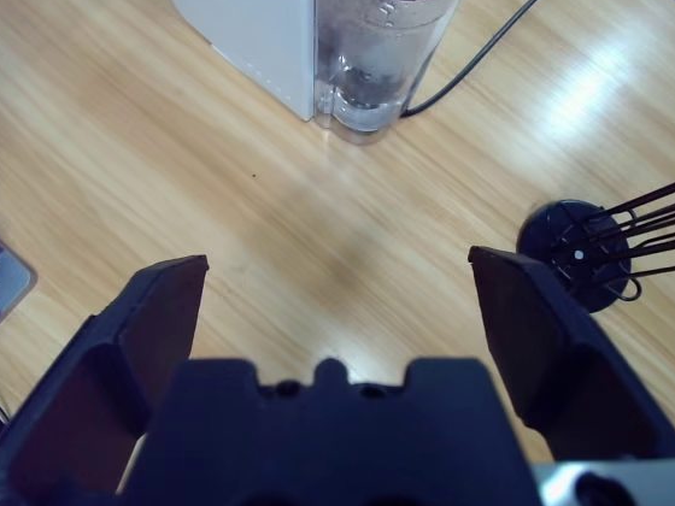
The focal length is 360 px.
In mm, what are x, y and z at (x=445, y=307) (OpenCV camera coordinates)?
(100, 51, 333)

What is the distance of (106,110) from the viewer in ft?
1.132

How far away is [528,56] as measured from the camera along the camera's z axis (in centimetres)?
39.4

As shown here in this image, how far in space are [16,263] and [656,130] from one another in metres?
0.640

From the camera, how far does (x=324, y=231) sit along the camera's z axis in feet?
1.111

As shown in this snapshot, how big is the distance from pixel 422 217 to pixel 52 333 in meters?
0.349

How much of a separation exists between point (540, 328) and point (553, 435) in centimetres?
2.5

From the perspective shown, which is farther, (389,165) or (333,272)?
(389,165)

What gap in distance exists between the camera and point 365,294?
1.081 ft

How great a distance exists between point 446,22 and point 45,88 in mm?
368

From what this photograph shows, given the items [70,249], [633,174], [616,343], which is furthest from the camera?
[633,174]

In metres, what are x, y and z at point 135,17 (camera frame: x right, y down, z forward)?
(-0.204, -0.238, 0.368)

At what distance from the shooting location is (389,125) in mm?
348

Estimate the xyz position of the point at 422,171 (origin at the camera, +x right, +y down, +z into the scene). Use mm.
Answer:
(83, -79, 359)

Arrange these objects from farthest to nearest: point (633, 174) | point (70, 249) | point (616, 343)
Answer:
point (633, 174)
point (616, 343)
point (70, 249)

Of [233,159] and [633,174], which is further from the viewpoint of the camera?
[633,174]

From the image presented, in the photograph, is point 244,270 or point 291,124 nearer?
point 244,270

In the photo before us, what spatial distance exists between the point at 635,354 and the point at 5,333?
57.6cm

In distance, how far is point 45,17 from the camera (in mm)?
360

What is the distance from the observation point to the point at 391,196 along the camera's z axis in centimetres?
35.1

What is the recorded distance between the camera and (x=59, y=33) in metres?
0.357

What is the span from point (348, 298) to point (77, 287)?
24.2 centimetres

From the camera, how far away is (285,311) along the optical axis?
0.320 meters
